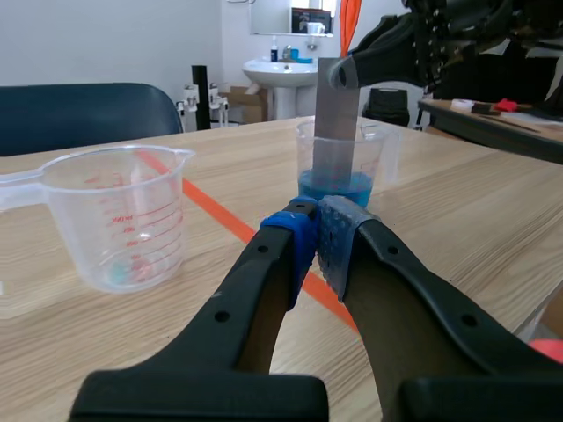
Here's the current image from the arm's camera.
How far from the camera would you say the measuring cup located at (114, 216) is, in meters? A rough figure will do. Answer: 0.20 meters.
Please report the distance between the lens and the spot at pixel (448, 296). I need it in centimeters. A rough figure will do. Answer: 7 centimeters.
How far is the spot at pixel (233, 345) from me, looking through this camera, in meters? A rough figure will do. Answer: 0.06 meters.
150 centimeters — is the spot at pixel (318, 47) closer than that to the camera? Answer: No.
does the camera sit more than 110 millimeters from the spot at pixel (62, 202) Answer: Yes.
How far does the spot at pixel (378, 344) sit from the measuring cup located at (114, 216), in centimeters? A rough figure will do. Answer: 17 centimeters.
